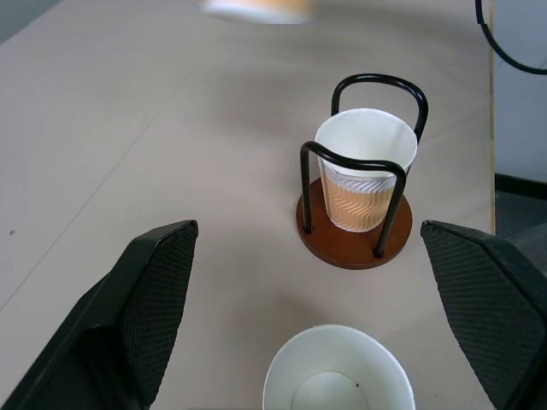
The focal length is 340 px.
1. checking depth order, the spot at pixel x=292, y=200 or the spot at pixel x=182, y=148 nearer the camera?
The spot at pixel x=292, y=200.
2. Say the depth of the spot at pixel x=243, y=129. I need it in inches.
15.9 inches.
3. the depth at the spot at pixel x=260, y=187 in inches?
13.9 inches.
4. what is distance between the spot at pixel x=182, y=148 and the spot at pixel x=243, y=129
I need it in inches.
3.0 inches.
